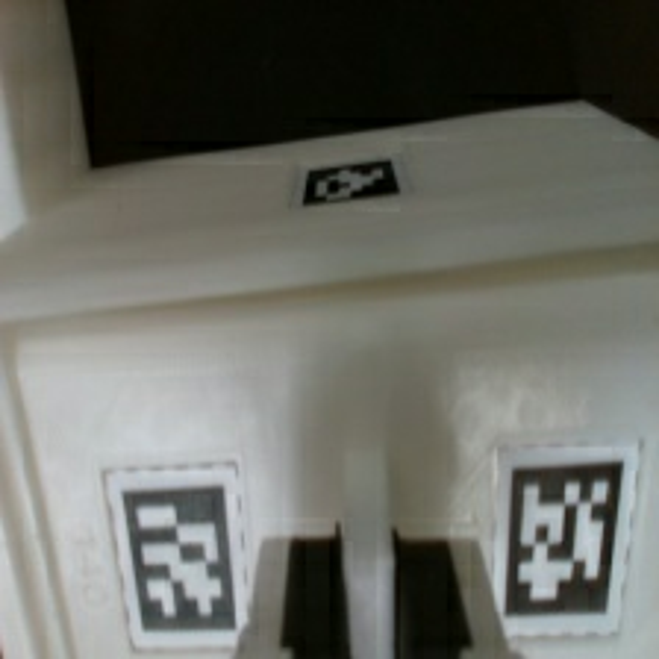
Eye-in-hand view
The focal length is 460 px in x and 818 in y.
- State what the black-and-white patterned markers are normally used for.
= They are normally used to help a camera work out position and orientation.
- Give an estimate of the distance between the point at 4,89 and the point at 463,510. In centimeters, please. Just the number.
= 10.8
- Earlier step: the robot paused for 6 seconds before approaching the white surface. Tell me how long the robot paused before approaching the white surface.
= It paused for 6 seconds.
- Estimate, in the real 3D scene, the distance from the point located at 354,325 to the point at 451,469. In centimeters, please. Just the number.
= 2.4
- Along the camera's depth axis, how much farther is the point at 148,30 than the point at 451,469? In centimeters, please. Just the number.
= 3.8
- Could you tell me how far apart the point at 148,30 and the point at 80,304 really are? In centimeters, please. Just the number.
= 6.2
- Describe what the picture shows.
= A gripper with two dark-tipped fingers is close to a whitish surface carrying three black-and-white square-patterned markers, with a dark area behind it.
